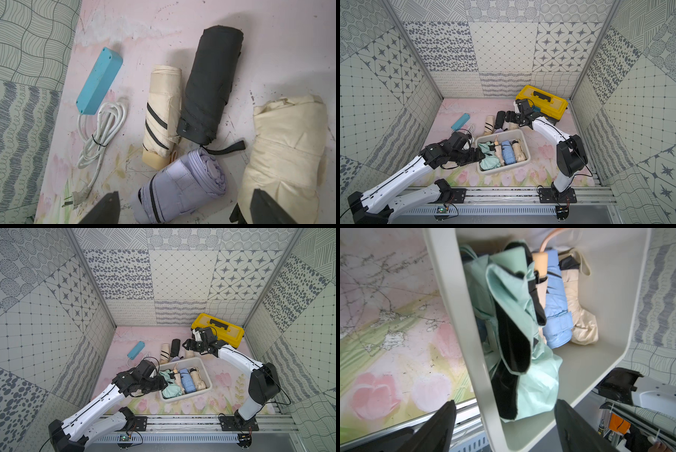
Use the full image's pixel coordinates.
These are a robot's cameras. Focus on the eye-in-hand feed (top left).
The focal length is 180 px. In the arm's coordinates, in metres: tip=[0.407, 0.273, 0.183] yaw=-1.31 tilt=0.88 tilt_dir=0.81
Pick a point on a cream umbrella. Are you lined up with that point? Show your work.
Cream umbrella: pixel (289, 142)
Spot straight below the gripper: (242, 176)
Gap right in the image ~ 0.048 m
Gap up in the image ~ 0.032 m
Image right, in the arm's axes = (cos(yaw), sin(yaw)) = (cos(-1.31), sin(-1.31)) = (0.258, -0.966)
Image up, in the arm's axes = (-sin(yaw), cos(yaw)) = (0.966, 0.258)
Move = gap right * image right + gap up * image up = 0.048 * (0.258, -0.966) + 0.032 * (0.966, 0.258) = (0.043, -0.038) m
New position = tip + move = (0.407, 0.273) + (0.043, -0.038) = (0.450, 0.235) m
Length of the move = sqrt(0.043**2 + (-0.038)**2) = 0.057 m
Lined up (within 0.02 m)? 0.057 >= 0.02, so no
